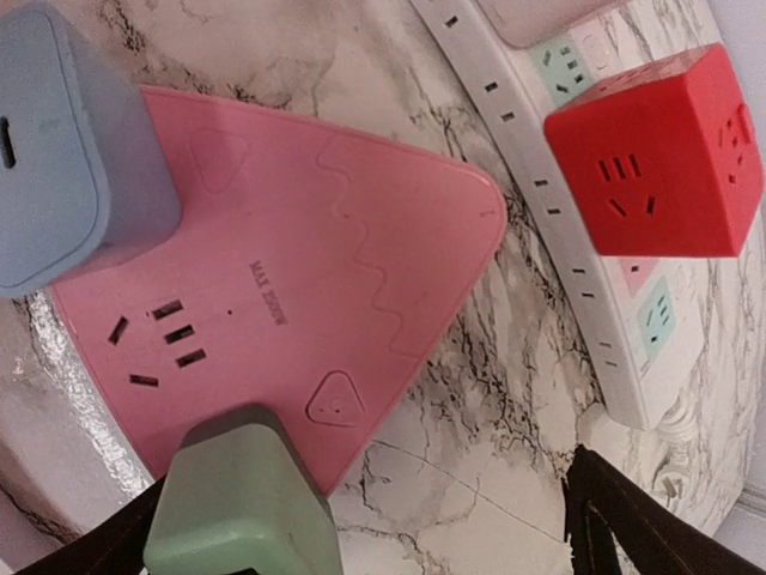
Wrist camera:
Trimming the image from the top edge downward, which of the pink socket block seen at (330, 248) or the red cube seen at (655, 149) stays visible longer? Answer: the pink socket block
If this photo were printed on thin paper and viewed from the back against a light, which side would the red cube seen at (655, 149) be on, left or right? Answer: left
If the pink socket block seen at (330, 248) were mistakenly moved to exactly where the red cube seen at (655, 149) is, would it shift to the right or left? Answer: right
